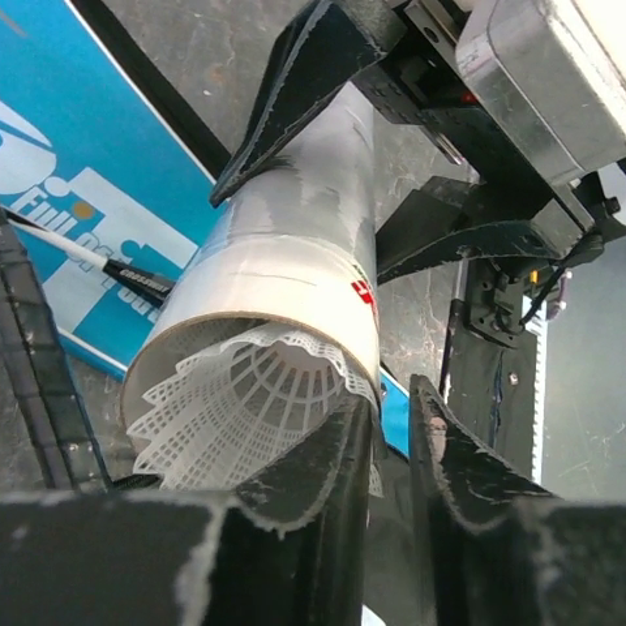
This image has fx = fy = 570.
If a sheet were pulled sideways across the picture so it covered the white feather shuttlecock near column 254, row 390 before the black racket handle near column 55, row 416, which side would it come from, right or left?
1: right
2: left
1: right
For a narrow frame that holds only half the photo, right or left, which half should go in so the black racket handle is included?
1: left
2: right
1: left
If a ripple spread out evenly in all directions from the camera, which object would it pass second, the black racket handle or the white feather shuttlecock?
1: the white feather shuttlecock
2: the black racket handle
2: the black racket handle
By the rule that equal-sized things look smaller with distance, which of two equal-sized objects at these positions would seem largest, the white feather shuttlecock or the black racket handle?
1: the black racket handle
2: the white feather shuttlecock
2: the white feather shuttlecock
